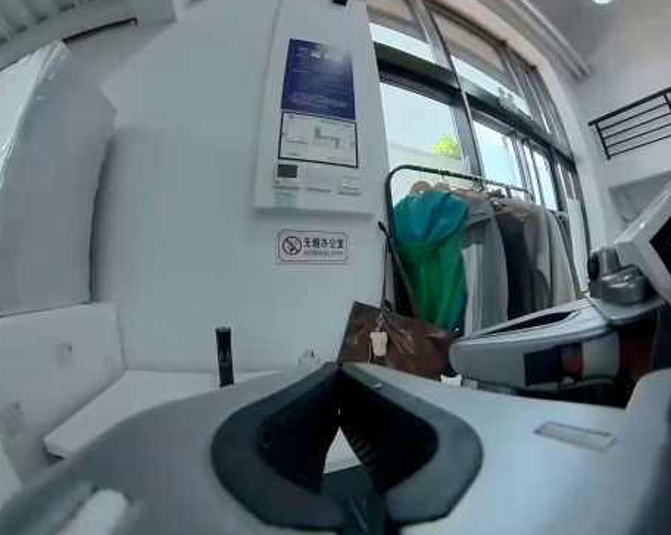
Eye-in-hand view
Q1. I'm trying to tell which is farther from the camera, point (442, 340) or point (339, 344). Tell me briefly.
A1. Point (339, 344), by depth.

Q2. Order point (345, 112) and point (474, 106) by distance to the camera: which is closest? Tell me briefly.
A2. Closer: point (345, 112)

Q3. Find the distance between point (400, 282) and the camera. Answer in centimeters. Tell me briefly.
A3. Roughly 77.0cm from the viewpoint.

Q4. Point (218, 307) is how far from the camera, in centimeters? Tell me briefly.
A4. About 65.9cm.

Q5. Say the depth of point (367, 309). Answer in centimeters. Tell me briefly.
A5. 75.6cm or so.

